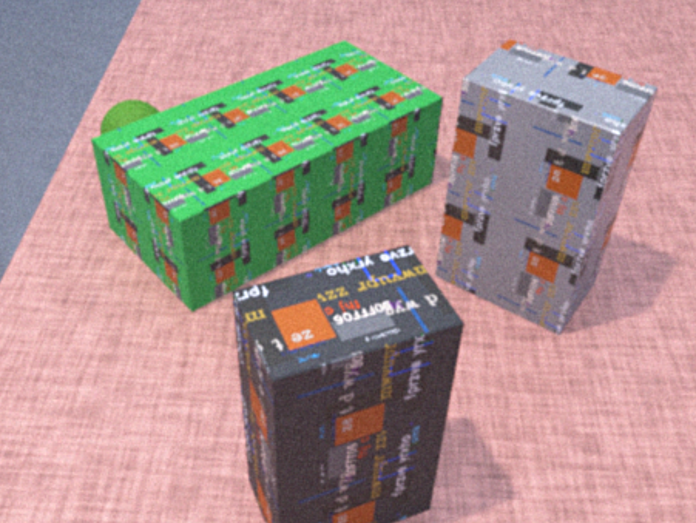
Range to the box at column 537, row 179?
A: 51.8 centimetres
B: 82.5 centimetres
A

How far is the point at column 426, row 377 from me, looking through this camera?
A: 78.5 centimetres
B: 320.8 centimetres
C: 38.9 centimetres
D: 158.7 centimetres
C

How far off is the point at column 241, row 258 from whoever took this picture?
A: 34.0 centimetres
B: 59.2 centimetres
B

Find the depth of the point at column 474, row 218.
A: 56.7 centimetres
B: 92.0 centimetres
A

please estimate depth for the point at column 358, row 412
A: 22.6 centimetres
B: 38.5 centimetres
B

